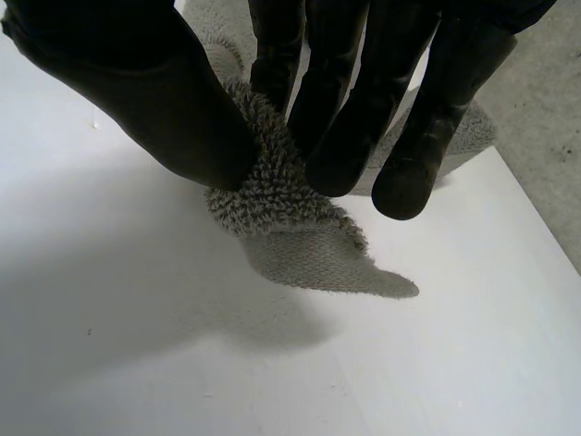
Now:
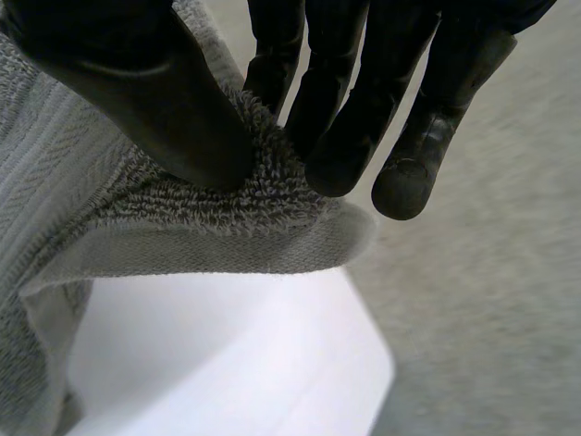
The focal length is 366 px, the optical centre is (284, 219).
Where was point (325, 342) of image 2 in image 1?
out of view
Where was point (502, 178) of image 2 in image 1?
out of view
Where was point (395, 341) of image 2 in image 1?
out of view
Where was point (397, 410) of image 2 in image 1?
out of view
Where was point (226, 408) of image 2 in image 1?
out of view
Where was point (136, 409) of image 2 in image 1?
out of view
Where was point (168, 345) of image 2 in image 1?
[483, 424]
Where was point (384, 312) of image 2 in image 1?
out of view
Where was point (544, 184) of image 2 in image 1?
out of view
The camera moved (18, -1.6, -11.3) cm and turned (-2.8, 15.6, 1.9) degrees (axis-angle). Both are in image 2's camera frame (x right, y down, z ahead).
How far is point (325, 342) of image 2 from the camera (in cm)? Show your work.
Match in image 1: out of view, so can't triangulate
Depth by eye ≈ 57.4 cm
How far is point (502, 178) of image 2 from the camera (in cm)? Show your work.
Match in image 1: out of view, so can't triangulate
Depth by eye ≈ 58.7 cm
